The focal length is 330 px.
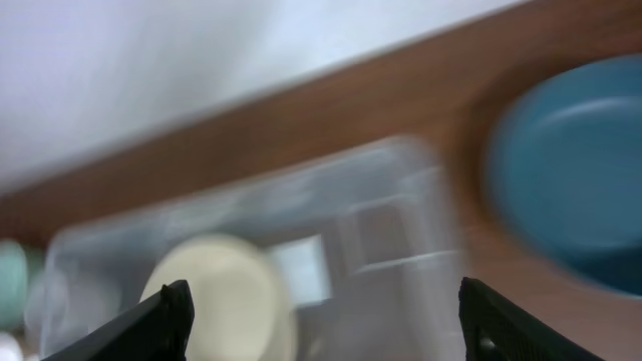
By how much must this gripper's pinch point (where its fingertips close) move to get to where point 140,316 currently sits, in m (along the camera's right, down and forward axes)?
(-0.039, -0.004, -0.023)

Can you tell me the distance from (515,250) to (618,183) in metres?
0.109

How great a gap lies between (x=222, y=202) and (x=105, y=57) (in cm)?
21.9

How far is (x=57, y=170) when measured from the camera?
589 mm

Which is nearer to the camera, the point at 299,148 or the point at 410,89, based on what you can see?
the point at 410,89

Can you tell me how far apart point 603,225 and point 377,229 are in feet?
0.681

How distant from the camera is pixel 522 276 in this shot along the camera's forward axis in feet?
1.019

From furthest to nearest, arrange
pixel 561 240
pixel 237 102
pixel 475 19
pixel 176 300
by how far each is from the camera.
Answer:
1. pixel 237 102
2. pixel 475 19
3. pixel 561 240
4. pixel 176 300

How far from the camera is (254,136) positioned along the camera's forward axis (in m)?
0.451

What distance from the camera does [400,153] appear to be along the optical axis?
0.249 metres

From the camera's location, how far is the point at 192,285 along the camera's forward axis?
0.400m

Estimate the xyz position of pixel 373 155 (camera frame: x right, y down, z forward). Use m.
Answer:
(0.042, -0.018, 0.246)

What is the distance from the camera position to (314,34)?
37.0 cm

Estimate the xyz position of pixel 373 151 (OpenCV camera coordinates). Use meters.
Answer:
(0.041, -0.020, 0.243)

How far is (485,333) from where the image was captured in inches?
2.88

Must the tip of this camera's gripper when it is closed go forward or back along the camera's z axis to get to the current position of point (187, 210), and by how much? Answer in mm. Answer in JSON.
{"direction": "forward", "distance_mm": 221}

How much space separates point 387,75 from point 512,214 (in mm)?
212

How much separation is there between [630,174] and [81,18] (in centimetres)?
53.1

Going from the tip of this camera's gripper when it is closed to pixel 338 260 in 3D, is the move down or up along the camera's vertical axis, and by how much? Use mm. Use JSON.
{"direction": "down", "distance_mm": 58}

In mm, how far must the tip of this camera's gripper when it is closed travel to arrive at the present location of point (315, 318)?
298

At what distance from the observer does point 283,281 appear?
1.258 ft

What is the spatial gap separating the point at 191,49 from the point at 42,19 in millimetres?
130

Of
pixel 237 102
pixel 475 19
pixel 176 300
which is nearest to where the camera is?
pixel 176 300

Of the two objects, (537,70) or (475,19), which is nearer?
(537,70)

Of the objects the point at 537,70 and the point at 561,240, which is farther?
the point at 537,70

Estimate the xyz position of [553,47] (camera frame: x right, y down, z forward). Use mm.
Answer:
(253, -141, 346)

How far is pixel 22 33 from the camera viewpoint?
1.017 ft
